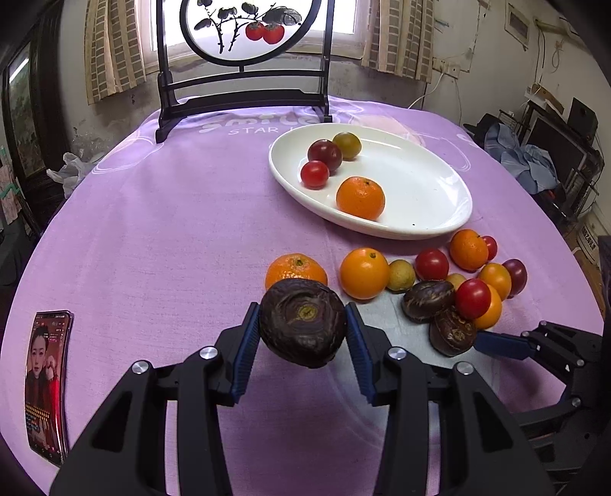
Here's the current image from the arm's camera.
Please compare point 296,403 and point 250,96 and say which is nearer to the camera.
point 296,403
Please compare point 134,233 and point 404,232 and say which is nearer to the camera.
point 404,232
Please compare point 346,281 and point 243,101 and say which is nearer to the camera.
point 346,281
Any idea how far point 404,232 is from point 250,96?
around 43.4 centimetres
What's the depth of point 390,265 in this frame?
around 17.7 centimetres
